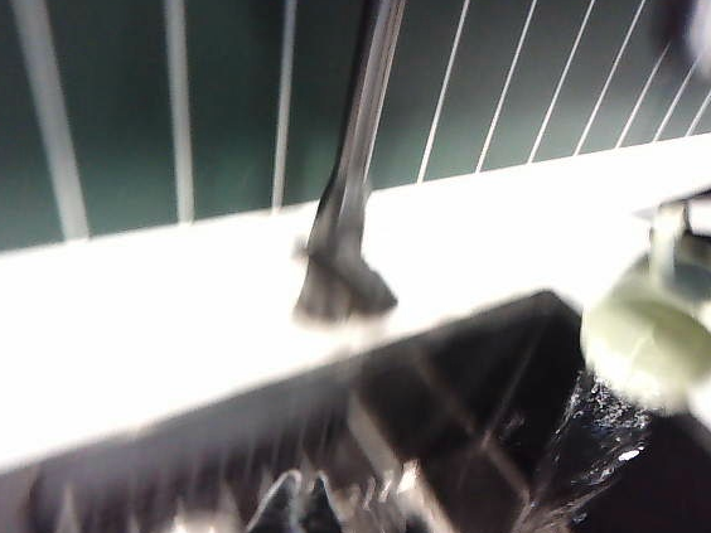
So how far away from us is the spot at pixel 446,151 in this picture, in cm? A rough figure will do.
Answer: 55 centimeters
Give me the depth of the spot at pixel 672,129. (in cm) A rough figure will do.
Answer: 75 centimeters
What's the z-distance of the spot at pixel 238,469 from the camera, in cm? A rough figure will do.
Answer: 41 centimeters
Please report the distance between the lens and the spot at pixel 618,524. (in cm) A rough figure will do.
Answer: 53 centimeters
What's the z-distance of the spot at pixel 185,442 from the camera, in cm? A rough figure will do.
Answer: 36 centimeters
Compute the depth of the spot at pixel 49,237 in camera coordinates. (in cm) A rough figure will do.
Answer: 40 centimeters
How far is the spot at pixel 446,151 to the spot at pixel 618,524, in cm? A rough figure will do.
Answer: 38 centimeters
